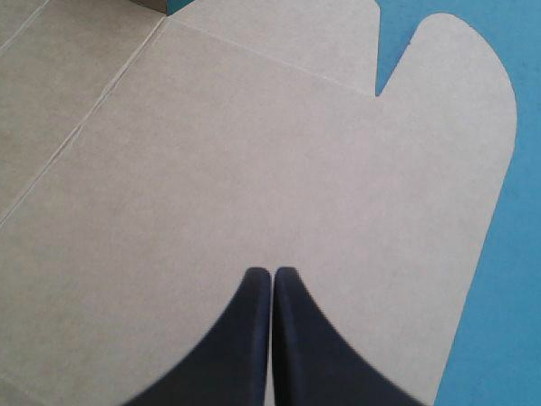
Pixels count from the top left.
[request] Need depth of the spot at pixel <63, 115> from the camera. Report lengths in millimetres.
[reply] about 315 mm
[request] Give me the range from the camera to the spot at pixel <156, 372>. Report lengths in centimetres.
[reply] about 25.4 cm
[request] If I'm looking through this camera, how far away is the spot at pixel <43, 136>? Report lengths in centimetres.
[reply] about 30.8 cm
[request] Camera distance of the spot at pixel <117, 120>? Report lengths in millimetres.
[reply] about 315 mm
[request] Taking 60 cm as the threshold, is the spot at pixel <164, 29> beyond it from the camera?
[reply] no
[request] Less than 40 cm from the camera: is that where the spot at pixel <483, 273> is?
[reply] yes
